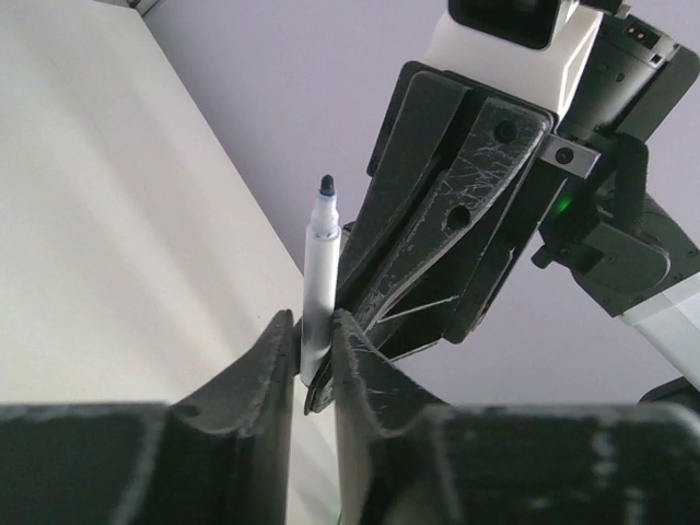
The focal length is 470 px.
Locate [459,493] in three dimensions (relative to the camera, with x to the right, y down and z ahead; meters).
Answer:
(0.007, 0.015, 0.031)

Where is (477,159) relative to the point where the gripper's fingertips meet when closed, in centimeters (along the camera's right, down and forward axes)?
(5.5, -5.4, 1.5)

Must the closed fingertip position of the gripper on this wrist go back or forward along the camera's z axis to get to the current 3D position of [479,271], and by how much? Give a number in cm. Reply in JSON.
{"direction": "forward", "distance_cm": 4.5}

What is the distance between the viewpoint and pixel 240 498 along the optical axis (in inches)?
2.19

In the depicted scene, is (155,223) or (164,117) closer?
(155,223)

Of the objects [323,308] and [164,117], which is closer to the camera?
[323,308]

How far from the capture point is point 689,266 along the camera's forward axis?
0.27m

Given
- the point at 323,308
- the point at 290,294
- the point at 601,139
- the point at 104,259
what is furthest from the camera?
the point at 290,294

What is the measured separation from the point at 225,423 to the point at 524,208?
0.517ft

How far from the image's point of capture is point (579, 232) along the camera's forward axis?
0.833 feet

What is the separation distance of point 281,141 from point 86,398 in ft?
1.63

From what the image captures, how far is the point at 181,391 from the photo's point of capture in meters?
0.44

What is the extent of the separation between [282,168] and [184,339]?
0.37 metres

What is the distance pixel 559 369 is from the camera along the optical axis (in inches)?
30.98

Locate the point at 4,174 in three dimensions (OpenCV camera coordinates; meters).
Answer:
(-0.288, -0.074, 0.371)

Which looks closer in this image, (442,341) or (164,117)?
(164,117)

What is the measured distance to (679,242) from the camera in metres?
0.27

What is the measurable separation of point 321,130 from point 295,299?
0.856ft

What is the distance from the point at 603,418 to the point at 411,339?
0.542 ft

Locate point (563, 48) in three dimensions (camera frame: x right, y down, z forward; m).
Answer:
(0.074, -0.074, 0.168)

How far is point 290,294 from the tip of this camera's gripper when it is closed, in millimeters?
541

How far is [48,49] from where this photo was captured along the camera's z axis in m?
0.47

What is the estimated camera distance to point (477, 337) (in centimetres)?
79.4

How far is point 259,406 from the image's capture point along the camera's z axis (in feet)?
0.25

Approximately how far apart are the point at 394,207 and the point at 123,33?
1.988 ft

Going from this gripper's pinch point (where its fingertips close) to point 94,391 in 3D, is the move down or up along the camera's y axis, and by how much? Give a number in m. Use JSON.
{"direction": "down", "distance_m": 0.085}

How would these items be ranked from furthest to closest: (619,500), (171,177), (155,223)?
(171,177) > (155,223) > (619,500)
